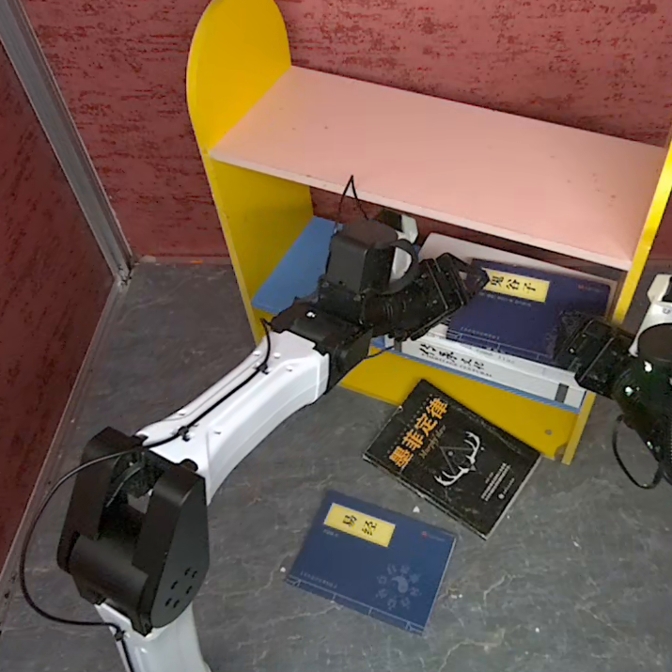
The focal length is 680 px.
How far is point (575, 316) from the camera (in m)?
0.73
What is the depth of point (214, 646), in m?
0.82
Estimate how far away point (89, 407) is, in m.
1.04
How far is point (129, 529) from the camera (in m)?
0.49
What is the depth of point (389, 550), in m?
0.90
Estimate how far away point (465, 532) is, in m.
0.92
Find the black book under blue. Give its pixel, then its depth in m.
(471, 463), 0.964 m
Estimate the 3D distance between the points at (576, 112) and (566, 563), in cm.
66.0
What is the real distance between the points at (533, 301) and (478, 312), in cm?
7.2
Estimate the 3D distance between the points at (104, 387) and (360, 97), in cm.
60.3
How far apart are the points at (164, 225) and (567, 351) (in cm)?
83.4
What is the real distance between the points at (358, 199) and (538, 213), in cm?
19.7
